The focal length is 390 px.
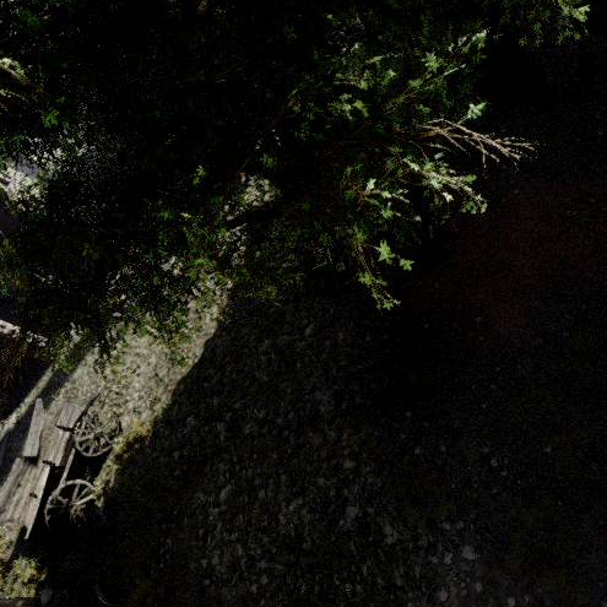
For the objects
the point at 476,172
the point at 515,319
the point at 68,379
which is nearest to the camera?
the point at 515,319

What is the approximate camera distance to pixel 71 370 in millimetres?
14767

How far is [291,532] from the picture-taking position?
7637 millimetres

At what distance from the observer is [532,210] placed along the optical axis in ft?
25.2

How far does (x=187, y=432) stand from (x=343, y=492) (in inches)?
185

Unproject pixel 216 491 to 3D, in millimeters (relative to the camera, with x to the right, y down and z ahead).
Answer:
(-1844, 4019, 9036)

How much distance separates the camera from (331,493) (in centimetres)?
746

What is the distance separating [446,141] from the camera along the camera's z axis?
10.0 meters

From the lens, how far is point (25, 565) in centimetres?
1150

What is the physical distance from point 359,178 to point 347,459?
6.30 meters

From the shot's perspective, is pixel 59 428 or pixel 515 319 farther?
pixel 59 428

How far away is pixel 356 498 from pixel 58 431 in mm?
9315

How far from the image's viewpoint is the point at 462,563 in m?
5.88

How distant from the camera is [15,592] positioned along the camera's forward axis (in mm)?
11038

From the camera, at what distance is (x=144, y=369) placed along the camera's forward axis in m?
12.5

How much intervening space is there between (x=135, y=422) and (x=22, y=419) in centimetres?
662

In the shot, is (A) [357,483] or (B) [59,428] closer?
(A) [357,483]

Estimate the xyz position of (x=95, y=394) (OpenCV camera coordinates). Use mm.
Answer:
(-6244, 2671, 12529)

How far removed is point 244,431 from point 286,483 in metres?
1.69

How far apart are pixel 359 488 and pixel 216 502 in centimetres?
343

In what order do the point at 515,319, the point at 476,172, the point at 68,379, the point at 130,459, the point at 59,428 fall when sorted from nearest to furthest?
the point at 515,319 < the point at 476,172 < the point at 130,459 < the point at 59,428 < the point at 68,379

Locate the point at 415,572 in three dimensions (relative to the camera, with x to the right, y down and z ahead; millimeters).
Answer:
(1705, 3993, 6184)
